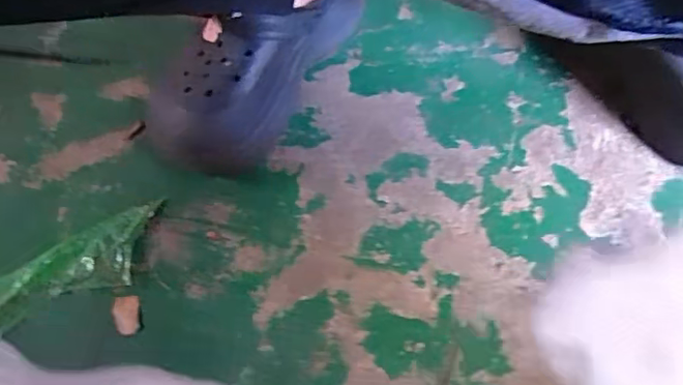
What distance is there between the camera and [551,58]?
59.1 cm

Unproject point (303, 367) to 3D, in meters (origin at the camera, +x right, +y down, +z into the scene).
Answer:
(-0.030, 0.138, 0.482)

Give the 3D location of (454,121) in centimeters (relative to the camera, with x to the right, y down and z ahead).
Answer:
(10.5, -6.6, 57.2)

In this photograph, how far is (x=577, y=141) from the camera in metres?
0.557

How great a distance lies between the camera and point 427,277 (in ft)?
1.681

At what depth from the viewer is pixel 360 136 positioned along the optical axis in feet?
1.880

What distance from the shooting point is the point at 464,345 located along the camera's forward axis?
19.06 inches

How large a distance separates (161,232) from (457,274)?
0.256 metres

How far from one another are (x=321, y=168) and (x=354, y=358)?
0.171 m

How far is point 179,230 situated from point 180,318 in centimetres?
7.7

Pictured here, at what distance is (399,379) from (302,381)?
76 mm

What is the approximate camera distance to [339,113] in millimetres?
583

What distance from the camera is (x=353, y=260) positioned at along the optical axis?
1.720 feet

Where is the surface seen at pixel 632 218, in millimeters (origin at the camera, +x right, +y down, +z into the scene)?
(247, 22, 521)

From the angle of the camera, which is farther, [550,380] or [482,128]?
[482,128]

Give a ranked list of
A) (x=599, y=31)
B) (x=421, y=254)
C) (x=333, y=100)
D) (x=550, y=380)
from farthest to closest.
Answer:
1. (x=333, y=100)
2. (x=421, y=254)
3. (x=550, y=380)
4. (x=599, y=31)

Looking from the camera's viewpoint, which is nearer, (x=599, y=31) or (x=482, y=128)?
(x=599, y=31)

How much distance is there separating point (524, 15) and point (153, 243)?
14.92 inches

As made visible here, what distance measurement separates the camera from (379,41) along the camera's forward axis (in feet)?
2.018

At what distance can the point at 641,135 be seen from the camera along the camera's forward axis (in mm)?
559

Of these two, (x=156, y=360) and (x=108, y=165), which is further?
(x=108, y=165)

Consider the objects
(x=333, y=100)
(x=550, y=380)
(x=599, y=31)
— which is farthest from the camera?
(x=333, y=100)

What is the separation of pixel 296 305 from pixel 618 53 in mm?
373
